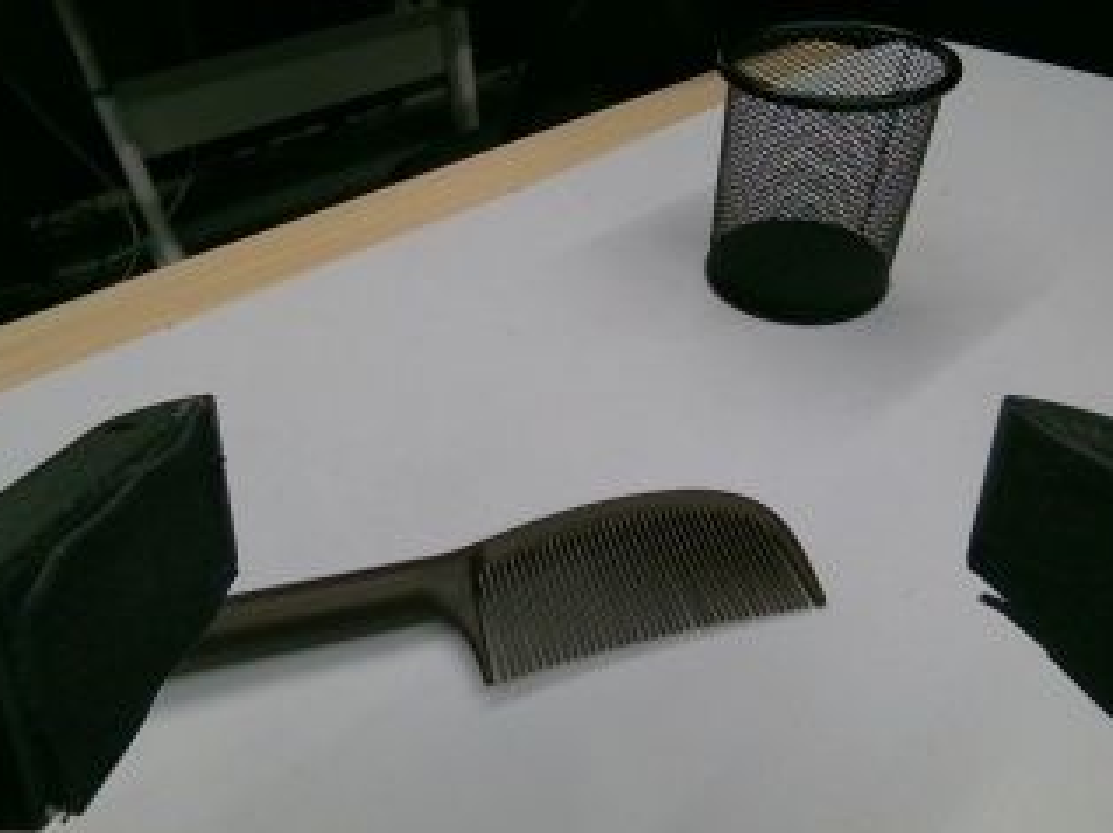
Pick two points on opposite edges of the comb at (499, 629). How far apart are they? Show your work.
Actual size: about 4.2 cm
Opposite edges: (479, 545), (511, 678)
Size in the image = sqrt((511 - 479)^2 + (678 - 545)^2) = 137 px
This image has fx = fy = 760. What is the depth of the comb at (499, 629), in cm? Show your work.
Distance = focal length * actual size / size in the image = 760 * 4.2 / 137 = 23.3 cm
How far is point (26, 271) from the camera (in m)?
1.502
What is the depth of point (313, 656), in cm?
22.7
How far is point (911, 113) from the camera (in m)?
0.271
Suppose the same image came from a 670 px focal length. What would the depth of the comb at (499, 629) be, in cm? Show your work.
Distance = focal length * actual size / size in the image = 670 * 4.2 / 137 = 20.5 cm
